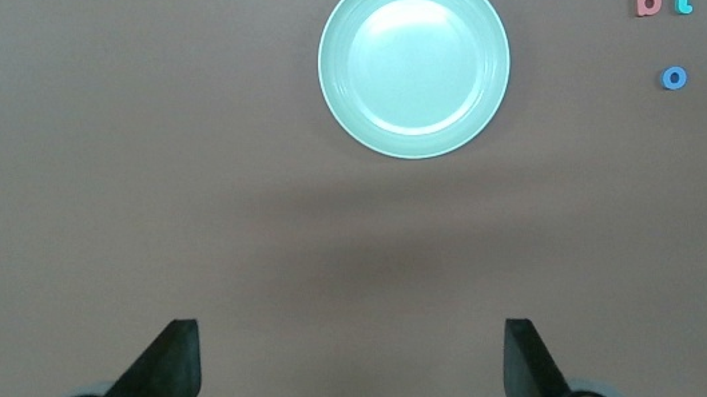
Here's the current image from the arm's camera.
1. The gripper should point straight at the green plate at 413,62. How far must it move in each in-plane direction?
Right by 3.9 cm / up by 10.6 cm.
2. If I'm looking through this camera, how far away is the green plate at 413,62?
Roughly 55.4 cm.
